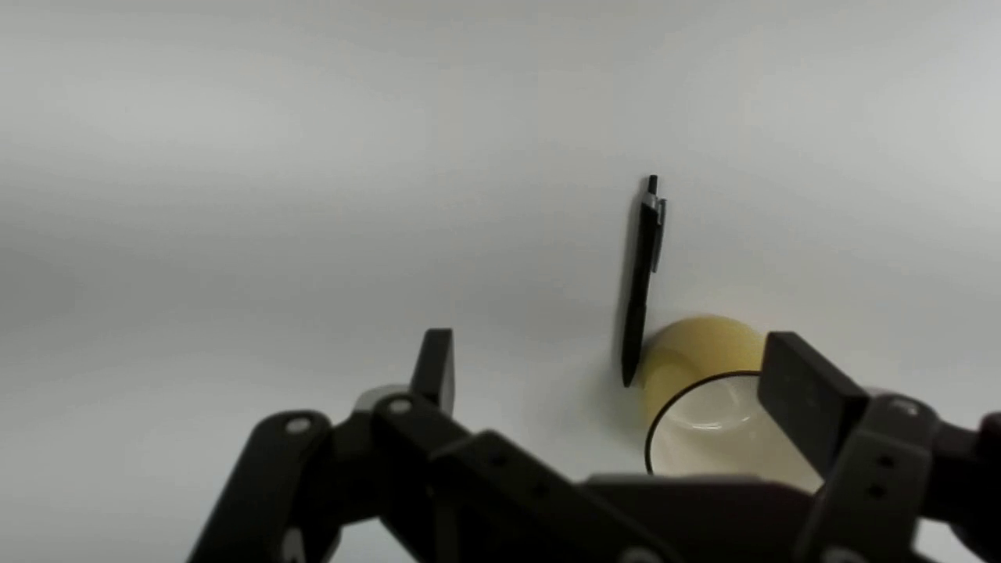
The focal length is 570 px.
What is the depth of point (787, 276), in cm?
35.6
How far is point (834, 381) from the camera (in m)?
0.127
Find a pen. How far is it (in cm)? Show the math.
Position in the image: (654, 206)
Edges: (629, 384), (657, 177)
Size in the image = √((657 - 629)² + (384 - 177)²) = 209 px
Real size ≈ 13.9 cm
Depth = focal length · real size / size in the image = 570 · 13.9 / 209 = 37.9 cm
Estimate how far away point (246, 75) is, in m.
0.347
